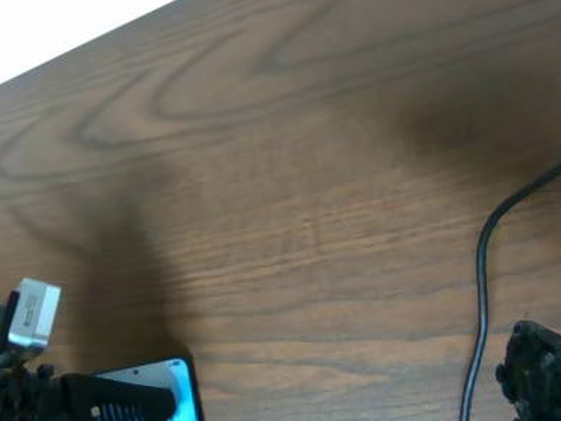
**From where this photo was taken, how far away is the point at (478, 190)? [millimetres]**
Approximately 297 millimetres

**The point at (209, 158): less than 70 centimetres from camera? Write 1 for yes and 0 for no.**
1

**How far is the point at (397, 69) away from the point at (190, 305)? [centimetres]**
Approximately 22.6 centimetres

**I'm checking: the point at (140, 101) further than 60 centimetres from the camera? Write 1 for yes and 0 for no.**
0

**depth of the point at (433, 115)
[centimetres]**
Approximately 31.9 centimetres

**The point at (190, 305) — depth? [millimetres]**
Approximately 348 millimetres

